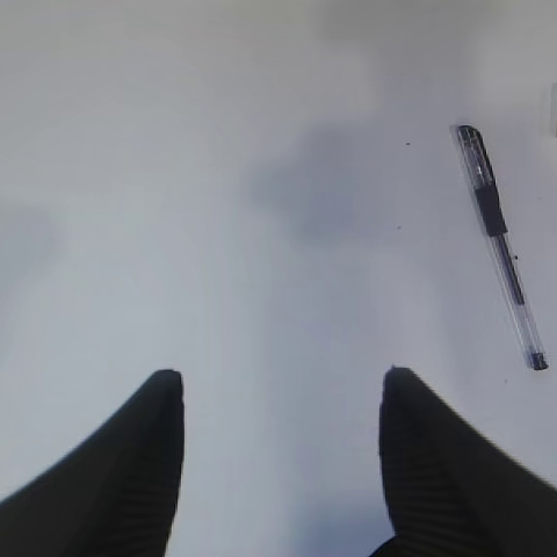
(1) Operator here: in the gripper camera, should I jog up or down to aim at the pen at pixel (472,145)?
A) down
B) up
Solution: B)
(2) Along the gripper's pointing direction, would the pen at pixel (472,145) lie beyond a 4 inches advance?
A) Yes
B) No
Solution: A)
(3) In which direction and by how much should the end effector translate sideways to align with the pen at pixel (472,145)?
A) right: 4.6 inches
B) left: 4.6 inches
Solution: A)
